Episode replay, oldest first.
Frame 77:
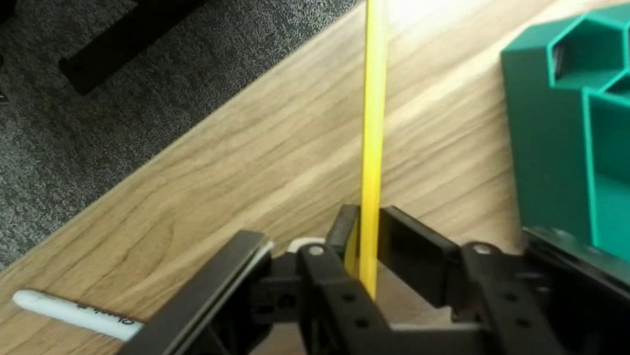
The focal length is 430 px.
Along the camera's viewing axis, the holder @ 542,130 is 17.9cm out.
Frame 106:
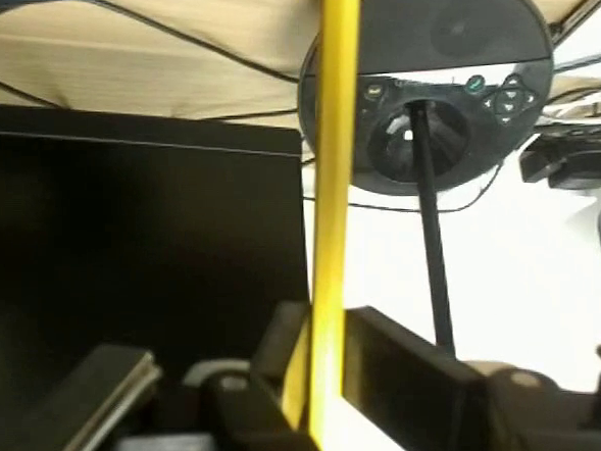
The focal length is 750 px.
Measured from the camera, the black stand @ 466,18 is 45.8cm away.
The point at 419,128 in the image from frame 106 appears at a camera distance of 49.3cm.
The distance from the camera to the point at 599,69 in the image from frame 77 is 16.5cm.
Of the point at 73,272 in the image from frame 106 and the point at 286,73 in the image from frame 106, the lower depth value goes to the point at 73,272 in the image from frame 106.
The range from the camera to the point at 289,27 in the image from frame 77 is 92.6cm.
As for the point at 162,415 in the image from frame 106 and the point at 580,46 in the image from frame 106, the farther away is the point at 580,46 in the image from frame 106.
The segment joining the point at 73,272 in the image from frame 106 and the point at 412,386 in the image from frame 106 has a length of 28.2cm.
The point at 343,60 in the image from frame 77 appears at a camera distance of 20.7cm.
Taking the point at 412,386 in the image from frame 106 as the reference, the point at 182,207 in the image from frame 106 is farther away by 28.0cm.
